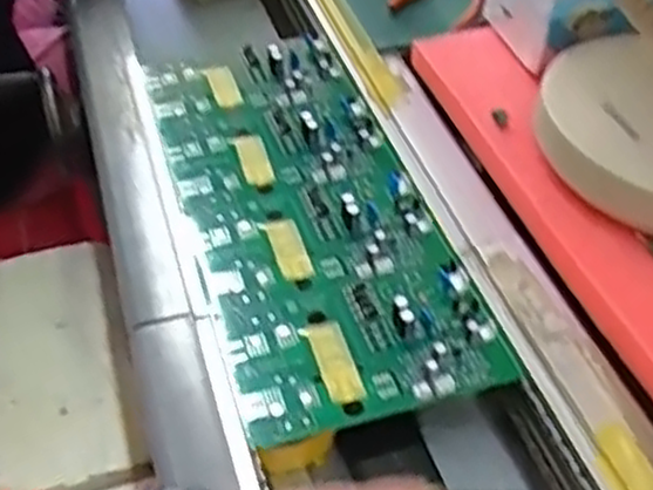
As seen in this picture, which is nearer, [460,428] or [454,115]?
[460,428]

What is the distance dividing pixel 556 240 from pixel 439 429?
0.472 ft

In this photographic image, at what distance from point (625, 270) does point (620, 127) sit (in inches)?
3.54

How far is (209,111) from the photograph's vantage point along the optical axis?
2.260ft

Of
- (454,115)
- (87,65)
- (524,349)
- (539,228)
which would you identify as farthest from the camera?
(87,65)

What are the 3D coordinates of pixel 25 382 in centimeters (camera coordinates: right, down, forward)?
(-26.8, 12.2, 77.5)

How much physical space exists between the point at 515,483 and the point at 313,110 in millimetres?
310

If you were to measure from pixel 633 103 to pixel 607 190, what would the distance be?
0.058 m

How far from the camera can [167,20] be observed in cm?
118.0

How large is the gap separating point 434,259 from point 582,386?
0.438ft

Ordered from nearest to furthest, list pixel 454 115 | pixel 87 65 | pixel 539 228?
pixel 539 228, pixel 454 115, pixel 87 65

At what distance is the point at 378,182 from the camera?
61.1 centimetres

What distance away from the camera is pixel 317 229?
23.46 inches

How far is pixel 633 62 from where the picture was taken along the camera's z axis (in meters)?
0.573

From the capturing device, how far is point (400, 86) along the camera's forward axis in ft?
2.281

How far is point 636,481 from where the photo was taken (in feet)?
1.400

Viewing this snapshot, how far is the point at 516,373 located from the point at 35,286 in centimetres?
54.6

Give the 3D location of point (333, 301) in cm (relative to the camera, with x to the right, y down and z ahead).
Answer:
(0.4, 3.6, 54.5)

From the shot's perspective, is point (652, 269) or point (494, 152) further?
point (494, 152)

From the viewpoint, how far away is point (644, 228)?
20.32 inches

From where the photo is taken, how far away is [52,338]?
81.3 cm

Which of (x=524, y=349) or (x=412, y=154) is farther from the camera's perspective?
(x=412, y=154)

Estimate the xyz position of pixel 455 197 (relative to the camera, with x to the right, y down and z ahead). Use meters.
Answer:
(0.088, -0.032, 0.598)
